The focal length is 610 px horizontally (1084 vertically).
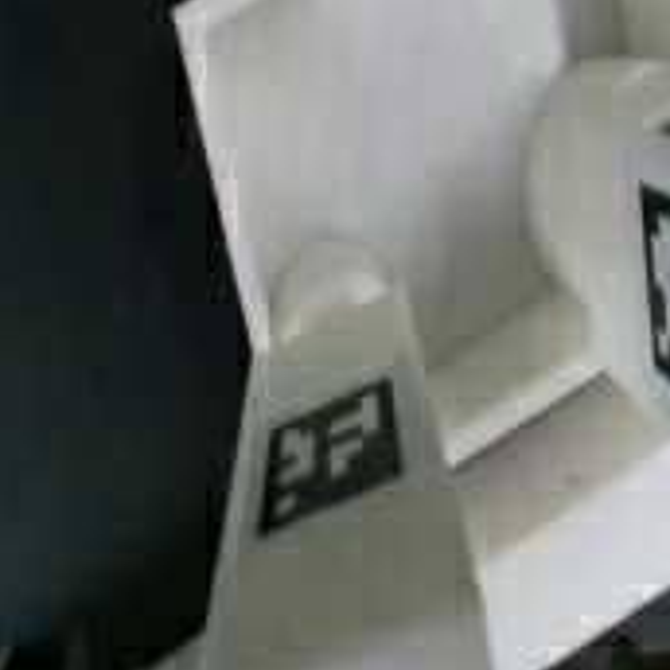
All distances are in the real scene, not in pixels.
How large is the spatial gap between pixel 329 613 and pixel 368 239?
0.092 metres

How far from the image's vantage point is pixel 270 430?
98mm

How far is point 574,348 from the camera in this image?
0.464ft

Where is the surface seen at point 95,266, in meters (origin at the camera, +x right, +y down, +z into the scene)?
(-0.058, -0.009, 0.147)

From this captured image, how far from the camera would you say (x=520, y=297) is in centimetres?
16.0

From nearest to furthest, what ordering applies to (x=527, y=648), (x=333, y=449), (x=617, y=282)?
(x=333, y=449) → (x=617, y=282) → (x=527, y=648)

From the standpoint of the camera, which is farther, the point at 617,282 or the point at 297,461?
the point at 617,282

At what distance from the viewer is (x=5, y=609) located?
0.517 ft

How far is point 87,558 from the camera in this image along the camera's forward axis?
0.519ft

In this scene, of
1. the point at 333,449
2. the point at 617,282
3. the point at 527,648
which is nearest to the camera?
the point at 333,449

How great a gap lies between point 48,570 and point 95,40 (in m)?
0.077

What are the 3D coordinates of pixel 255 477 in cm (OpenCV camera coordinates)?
(-1.2, 1.2, 9.0)

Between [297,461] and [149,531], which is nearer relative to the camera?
[297,461]

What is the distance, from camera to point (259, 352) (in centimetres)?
12.7

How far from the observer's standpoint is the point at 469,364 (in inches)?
6.19

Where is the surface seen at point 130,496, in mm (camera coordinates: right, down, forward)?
(-53, 24, 157)

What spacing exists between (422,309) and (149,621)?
0.086 metres

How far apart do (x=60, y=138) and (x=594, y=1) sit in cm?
12.7

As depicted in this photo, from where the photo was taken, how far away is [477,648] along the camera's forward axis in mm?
63

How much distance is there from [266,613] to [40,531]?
4.33 inches

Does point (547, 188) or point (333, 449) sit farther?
point (547, 188)

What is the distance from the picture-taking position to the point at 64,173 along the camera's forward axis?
0.469 feet

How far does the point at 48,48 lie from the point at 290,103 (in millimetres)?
55
